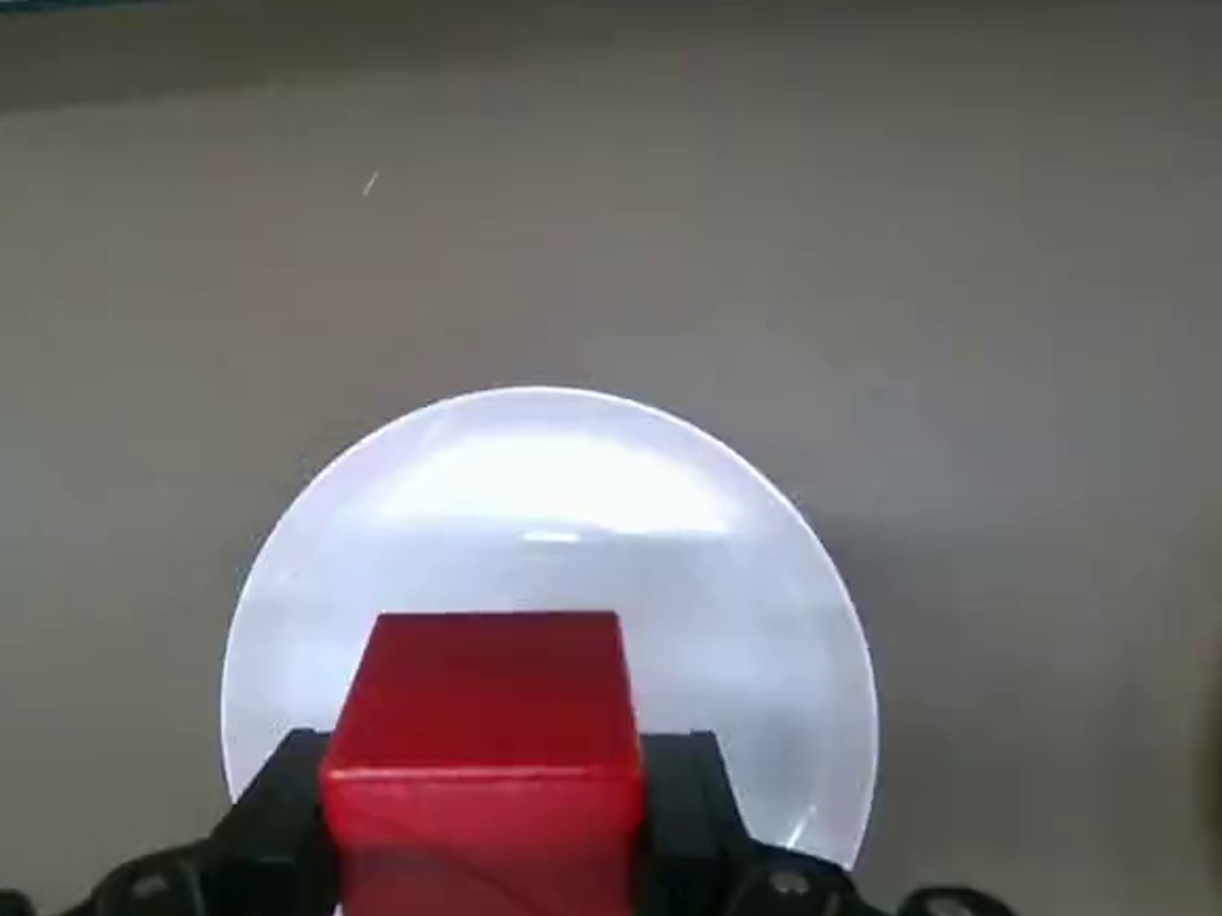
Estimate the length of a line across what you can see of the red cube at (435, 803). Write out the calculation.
Actual size ≈ 4.6 cm
Endpoints: (321, 803), (644, 803)
Apparent size = 644 − 321 = 323 px
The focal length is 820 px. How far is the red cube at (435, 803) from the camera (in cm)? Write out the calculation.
Depth = focal length × actual size ÷ apparent size = 820 × 4.6 ÷ 323 = 11.7 cm
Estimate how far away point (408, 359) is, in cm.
25.0
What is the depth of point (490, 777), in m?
0.114
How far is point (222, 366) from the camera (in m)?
0.259
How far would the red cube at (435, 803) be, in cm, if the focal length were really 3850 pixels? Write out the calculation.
Depth = focal length × actual size ÷ apparent size = 3850 × 4.6 ÷ 323 = 54.8 cm
